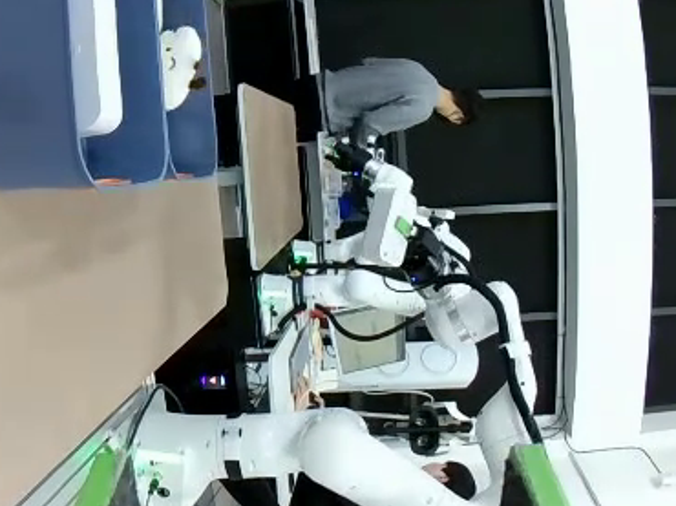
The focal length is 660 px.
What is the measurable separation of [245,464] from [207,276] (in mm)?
315

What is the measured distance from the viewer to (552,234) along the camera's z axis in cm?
464.6

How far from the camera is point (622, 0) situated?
13.296ft

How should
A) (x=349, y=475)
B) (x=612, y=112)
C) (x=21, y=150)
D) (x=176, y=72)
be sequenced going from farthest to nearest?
(x=612, y=112) > (x=349, y=475) > (x=176, y=72) > (x=21, y=150)

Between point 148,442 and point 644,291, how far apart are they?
4.111m

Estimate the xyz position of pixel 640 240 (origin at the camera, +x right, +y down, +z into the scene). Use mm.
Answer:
(2100, -103, 4281)

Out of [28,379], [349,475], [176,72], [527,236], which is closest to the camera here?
[28,379]

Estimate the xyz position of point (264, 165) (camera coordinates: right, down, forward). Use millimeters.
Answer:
(-246, -296, 2202)

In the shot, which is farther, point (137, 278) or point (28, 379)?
point (137, 278)

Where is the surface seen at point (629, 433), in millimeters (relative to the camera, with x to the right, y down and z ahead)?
(2161, 1301, 4436)

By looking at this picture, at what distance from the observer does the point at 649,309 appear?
4.354 meters

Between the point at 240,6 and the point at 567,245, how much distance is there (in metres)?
2.743

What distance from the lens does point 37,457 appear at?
1.652ft

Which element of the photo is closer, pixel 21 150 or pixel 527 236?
pixel 21 150

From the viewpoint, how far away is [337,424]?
1.021 meters

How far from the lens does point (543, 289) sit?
15.509 feet

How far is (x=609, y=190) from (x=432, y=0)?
1.795 m

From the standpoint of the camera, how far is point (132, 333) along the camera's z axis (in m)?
0.737

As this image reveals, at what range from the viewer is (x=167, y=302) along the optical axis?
865 mm

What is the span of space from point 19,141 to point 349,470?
754 mm

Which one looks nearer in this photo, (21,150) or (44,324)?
(21,150)

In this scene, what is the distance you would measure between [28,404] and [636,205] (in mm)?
4437

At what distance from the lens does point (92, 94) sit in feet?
1.627
